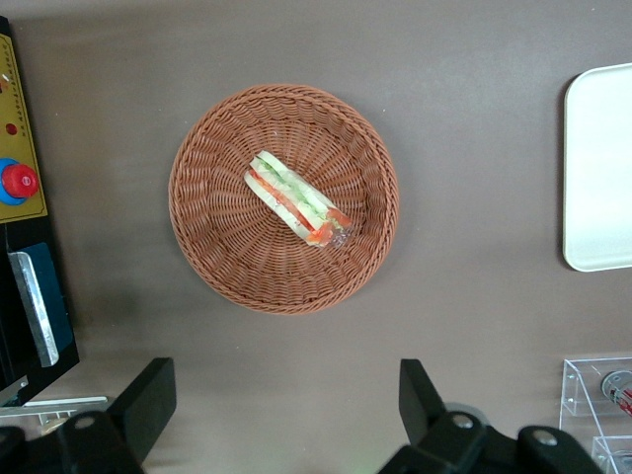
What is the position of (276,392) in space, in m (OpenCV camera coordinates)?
(-0.067, 0.242, 0.615)

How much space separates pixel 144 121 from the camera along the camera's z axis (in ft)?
1.716

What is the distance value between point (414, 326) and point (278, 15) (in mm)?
466

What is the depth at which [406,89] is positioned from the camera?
0.496 m

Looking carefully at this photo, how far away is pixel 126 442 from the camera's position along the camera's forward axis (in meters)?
0.112

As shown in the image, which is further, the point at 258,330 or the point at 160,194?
the point at 258,330

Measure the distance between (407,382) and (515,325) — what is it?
0.511m

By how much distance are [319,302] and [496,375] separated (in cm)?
30.9

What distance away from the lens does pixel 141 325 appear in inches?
23.55

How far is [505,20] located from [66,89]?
22.82 inches

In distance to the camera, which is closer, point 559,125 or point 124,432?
point 124,432

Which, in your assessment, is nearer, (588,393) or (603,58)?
(603,58)

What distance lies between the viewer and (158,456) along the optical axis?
658mm

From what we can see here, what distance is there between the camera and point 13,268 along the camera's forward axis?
0.461 metres

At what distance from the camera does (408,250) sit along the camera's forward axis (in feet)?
1.794

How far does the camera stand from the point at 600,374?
0.572 meters

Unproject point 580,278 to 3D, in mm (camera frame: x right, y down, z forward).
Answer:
(373, 52, 543)

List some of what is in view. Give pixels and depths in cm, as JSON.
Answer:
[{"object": "cream tray", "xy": [602, 168], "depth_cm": 50.1}, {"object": "sandwich", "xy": [294, 198], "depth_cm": 43.6}, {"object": "round reddish-brown basket", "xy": [218, 226], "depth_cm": 53.9}]
